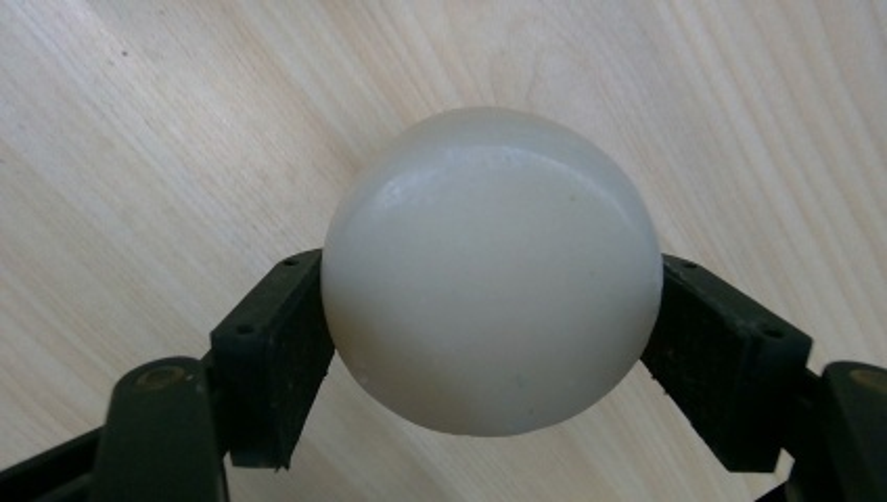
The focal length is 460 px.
How broad is the round cream-white soap bar @ (490, 283), in mm?
Answer: It's about 61 millimeters across.
What's the depth of the round cream-white soap bar @ (490, 283) in this frame, in mm?
Answer: Somewhere near 77 millimeters.
